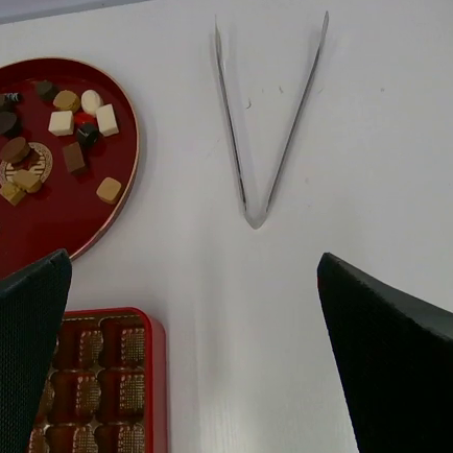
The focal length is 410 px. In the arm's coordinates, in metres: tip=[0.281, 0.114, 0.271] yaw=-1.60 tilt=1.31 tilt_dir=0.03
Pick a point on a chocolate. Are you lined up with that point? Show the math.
Chocolate: pixel (6, 122)
Spot straight below the gripper: (248, 345)
Offset right in the image ~ -0.285 m
Offset up in the image ~ 0.263 m
Image right, in the arm's axes = (cos(yaw), sin(yaw)) = (cos(-1.60), sin(-1.60)) = (-0.029, -1.000)
Image up, in the arm's axes = (-sin(yaw), cos(yaw)) = (1.000, -0.029)
Move = offset right * image right + offset up * image up = -0.285 * (-0.029, -1.000) + 0.263 * (1.000, -0.029) = (0.271, 0.277) m
Target = tip + move = (0.281, 0.114) + (0.271, 0.277) = (0.552, 0.391) m
Distance to move = sqrt(0.271**2 + 0.277**2) = 0.388 m
Lined up (within 0.02 m)? 0.388 >= 0.02, so no
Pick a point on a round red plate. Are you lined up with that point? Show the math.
Round red plate: pixel (65, 216)
Spot straight below the gripper: (248, 345)
Offset right in the image ~ -0.198 m
Offset up in the image ~ 0.139 m
Image right, in the arm's axes = (cos(yaw), sin(yaw)) = (cos(-1.60), sin(-1.60)) = (-0.029, -1.000)
Image up, in the arm's axes = (-sin(yaw), cos(yaw)) = (1.000, -0.029)
Move = offset right * image right + offset up * image up = -0.198 * (-0.029, -1.000) + 0.139 * (1.000, -0.029) = (0.145, 0.194) m
Target = tip + move = (0.281, 0.114) + (0.145, 0.194) = (0.426, 0.308) m
Distance to move = sqrt(0.145**2 + 0.194**2) = 0.242 m
Lined up (within 0.02 m)? 0.242 >= 0.02, so no
